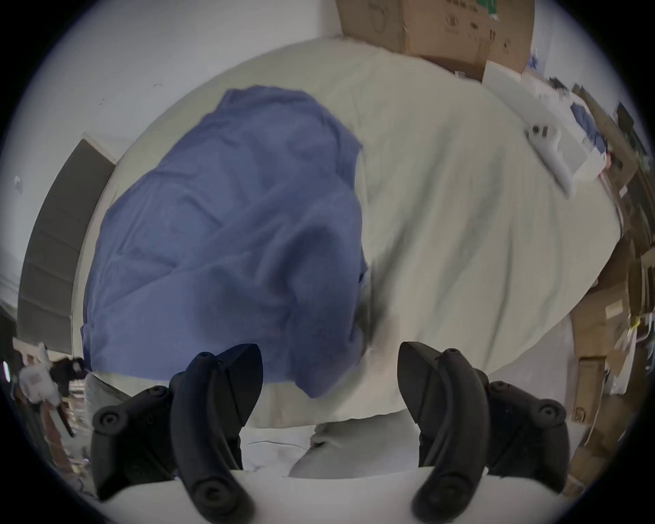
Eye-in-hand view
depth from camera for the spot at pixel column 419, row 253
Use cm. 13.0
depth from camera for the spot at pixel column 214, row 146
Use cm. 24.9
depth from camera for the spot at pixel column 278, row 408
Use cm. 11.5
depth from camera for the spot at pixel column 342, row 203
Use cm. 16.4
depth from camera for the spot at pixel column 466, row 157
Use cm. 14.8
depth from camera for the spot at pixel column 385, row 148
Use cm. 16.4
